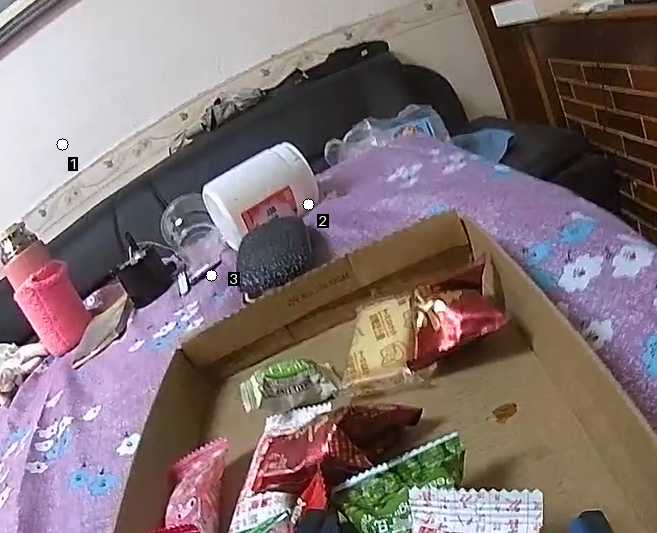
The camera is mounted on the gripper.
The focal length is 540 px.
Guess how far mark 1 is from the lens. Approx. 65.8 inches
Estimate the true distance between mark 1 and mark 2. Approx. 57.7 inches
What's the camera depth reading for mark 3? Approx. 23.2 inches
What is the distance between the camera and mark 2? Approx. 23.4 inches
